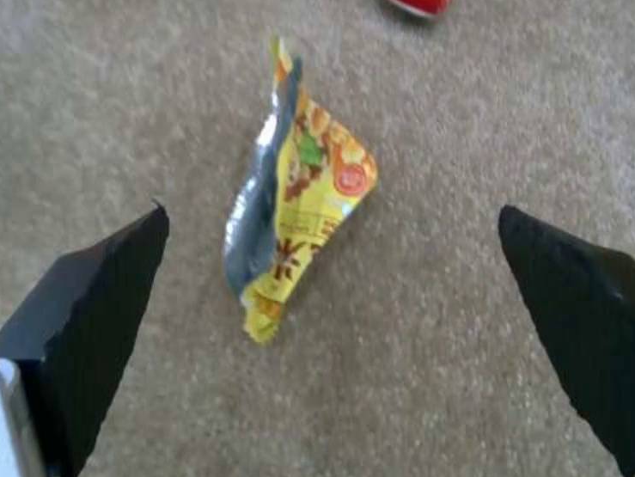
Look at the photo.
Quick one: depth of the yellow wrapper located at [302, 199] (cm)?
=> The depth is 21.4 cm.
Roughly how far is the yellow wrapper located at [302, 199] from the surface at [112, 101] in the actual scene (cm)?
=> Roughly 12.5 cm.
Distance of the surface at [515, 85] from the lens (cm)?
=> I'd estimate 29.5 cm.
